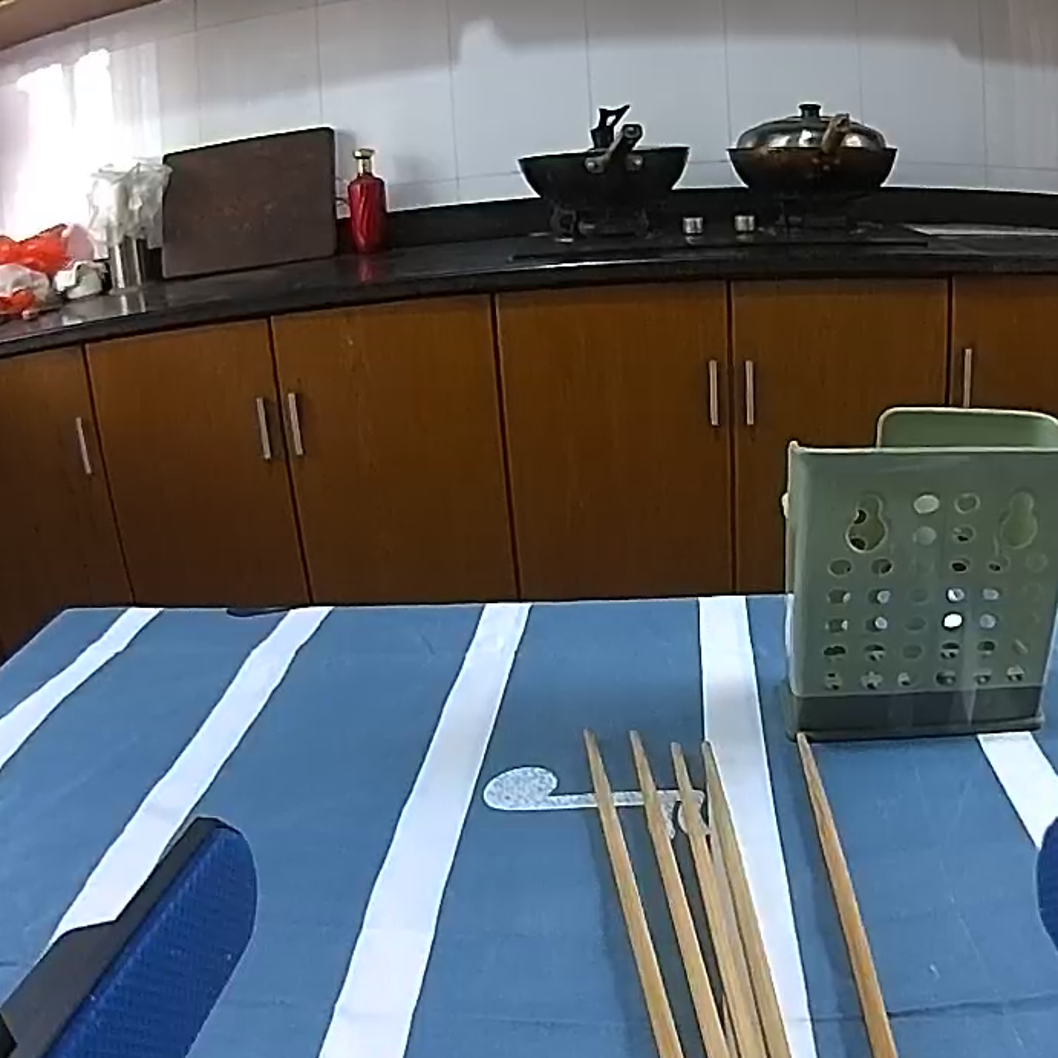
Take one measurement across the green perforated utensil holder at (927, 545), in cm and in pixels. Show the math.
Real span ≈ 15.3 cm
Opposite edges: (937, 408), (937, 732)
Span in pixels = 732 - 408 = 324 px
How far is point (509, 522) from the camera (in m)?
1.583
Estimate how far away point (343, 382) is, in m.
1.476
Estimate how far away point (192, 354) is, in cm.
143.9
